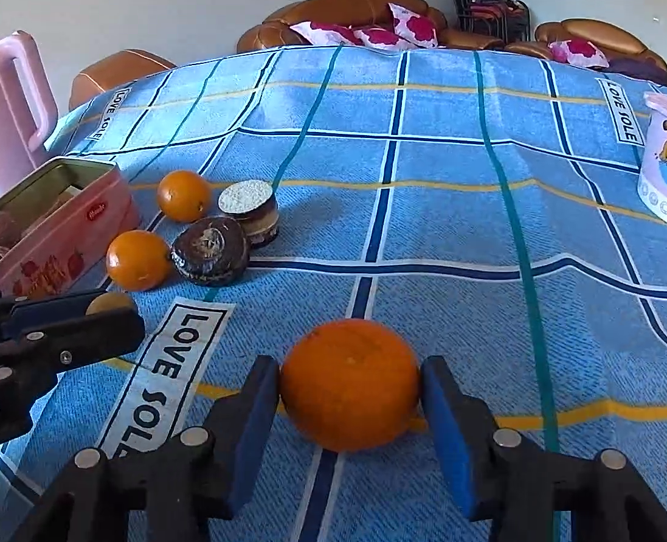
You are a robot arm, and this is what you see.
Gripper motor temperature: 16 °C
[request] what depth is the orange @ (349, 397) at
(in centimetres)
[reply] Estimated at 10.3 centimeters.
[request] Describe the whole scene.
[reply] A gripper holds an orange fruit over a table covered by a blue cloth with white, navy, green and yellow lines. To the left are two smaller orange fruits, two dark round items, a pink tin and a pink container with a handle. Brown leather seats with pink and white cushions are in the background.
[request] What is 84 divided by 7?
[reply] 84 divided by 7 is 12.
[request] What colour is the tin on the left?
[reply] The tin is pink.
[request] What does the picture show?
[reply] A black gripper is closed around an orange fruit above a table with a blue checked tablecloth.
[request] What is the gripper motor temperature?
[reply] The gripper motor temperature is 16 °C.
